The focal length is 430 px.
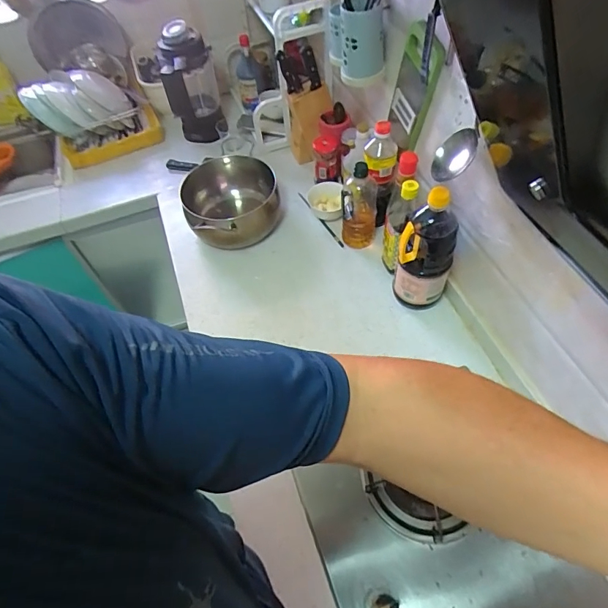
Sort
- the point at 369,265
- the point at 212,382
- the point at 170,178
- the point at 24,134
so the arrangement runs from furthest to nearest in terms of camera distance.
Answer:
the point at 24,134
the point at 170,178
the point at 369,265
the point at 212,382

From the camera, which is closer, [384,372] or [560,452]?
[560,452]

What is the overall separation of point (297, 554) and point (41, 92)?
143.2cm

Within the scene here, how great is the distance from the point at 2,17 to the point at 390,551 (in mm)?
1939

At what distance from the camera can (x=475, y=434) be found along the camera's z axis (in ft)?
0.856

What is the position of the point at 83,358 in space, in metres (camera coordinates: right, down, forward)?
(-0.105, 0.026, 0.201)

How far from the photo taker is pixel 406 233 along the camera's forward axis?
82.9cm

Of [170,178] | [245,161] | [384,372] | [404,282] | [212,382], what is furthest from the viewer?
[170,178]

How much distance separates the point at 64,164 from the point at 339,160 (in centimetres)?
84.6

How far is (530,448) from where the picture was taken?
24.9cm

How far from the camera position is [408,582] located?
665 mm

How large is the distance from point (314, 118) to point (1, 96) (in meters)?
1.123

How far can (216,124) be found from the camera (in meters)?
1.248

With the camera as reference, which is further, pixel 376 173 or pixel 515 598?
pixel 376 173

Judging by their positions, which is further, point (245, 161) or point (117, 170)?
point (117, 170)

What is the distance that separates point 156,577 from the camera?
0.693 feet

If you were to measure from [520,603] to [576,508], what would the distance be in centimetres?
54.4

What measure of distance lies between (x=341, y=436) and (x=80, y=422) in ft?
0.541

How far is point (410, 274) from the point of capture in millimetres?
874

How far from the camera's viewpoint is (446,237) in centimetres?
79.9

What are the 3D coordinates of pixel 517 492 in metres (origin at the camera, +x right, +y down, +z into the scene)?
(0.124, 0.110, 0.248)

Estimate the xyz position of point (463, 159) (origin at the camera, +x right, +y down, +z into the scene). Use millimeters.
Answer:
(259, -234, 691)

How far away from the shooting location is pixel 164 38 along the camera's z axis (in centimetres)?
116.3
